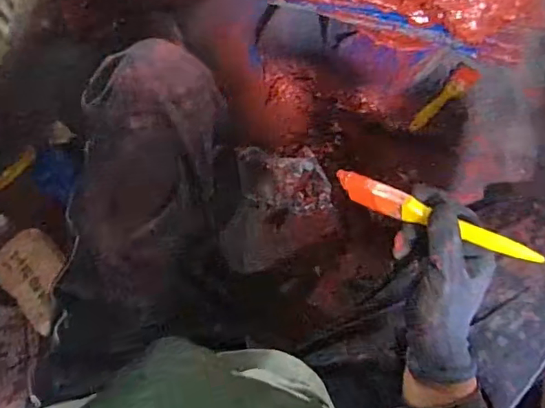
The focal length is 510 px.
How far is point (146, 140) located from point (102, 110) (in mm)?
53

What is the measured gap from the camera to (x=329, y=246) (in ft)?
2.956

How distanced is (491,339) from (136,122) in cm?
39.6

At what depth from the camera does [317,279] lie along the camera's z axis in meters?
0.888

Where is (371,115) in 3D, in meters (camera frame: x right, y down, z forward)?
(0.187, -0.167, 0.935)

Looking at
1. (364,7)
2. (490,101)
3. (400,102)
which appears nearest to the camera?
(364,7)

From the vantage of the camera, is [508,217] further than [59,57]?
No

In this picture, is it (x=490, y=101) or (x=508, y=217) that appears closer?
(x=508, y=217)

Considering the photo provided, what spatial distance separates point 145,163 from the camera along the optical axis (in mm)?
496

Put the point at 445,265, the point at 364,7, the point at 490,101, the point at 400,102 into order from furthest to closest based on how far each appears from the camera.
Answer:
the point at 490,101 > the point at 400,102 > the point at 364,7 > the point at 445,265

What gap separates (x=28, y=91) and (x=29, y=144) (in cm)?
9.4

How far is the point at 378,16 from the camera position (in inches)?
27.05

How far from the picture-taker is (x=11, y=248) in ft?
2.671

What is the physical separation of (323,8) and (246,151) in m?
0.289

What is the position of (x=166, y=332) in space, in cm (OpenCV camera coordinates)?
(-10.0, 12.1, 49.4)

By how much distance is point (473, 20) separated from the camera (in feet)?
2.077

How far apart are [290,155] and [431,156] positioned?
25.8 cm

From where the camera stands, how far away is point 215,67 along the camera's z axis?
3.317 feet

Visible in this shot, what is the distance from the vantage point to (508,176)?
3.309 feet

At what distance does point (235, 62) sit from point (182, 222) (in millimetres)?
583

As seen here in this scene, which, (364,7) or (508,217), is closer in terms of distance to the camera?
(508,217)

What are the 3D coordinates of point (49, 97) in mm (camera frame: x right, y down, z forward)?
(-403, -195, 917)

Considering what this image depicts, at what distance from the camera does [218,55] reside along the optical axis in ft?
3.282
